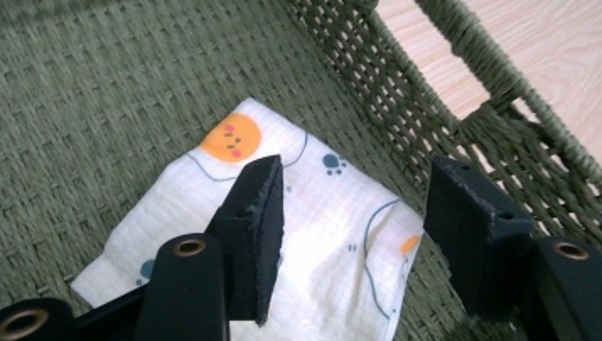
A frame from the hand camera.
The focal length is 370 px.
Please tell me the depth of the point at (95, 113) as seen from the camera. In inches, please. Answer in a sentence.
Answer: The point at (95, 113) lies at roughly 8.8 inches from the camera.
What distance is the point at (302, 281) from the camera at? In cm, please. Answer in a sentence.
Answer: The point at (302, 281) is at a depth of 19.7 centimeters.
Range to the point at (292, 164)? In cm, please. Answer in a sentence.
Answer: In camera coordinates, the point at (292, 164) has a depth of 22.3 centimeters.
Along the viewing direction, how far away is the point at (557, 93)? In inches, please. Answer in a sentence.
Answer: From the lens, the point at (557, 93) is about 12.6 inches away.
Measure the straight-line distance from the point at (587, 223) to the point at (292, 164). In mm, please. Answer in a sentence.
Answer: The point at (587, 223) and the point at (292, 164) sit about 151 millimeters from each other.
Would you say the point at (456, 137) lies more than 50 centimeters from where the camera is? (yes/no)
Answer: no
